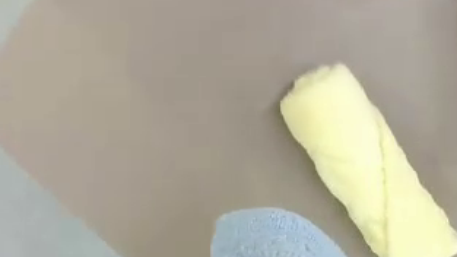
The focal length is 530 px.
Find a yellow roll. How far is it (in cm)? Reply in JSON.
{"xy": [330, 117], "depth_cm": 46.3}
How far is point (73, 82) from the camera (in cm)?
51.3
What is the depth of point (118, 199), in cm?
54.6
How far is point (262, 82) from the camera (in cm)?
54.3
